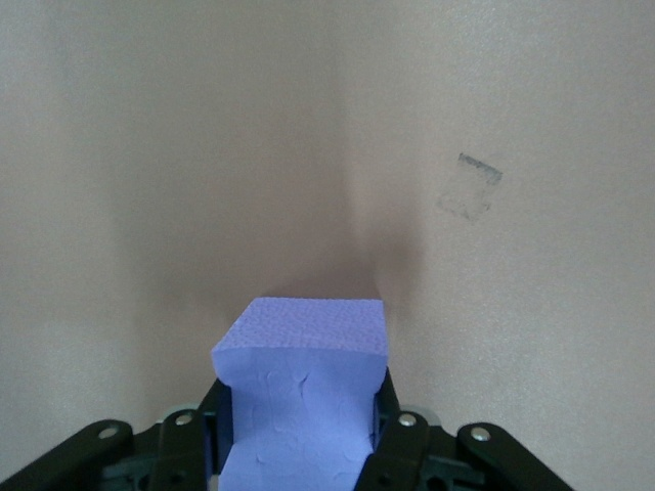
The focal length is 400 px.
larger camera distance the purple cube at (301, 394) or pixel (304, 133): pixel (304, 133)
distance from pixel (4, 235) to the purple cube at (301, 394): 18.8 cm
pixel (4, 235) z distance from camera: 20.8 cm
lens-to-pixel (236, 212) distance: 18.7 cm
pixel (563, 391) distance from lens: 17.8 cm
